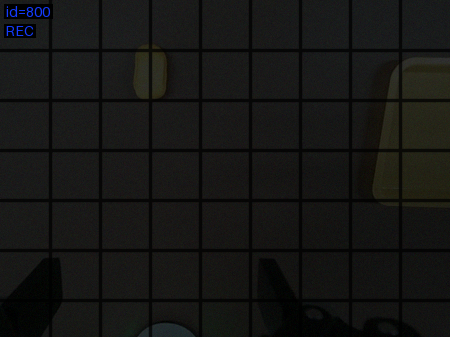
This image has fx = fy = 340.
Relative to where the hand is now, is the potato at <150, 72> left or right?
left
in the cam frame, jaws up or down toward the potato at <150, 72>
up
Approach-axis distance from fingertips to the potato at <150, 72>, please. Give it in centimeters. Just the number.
39.8
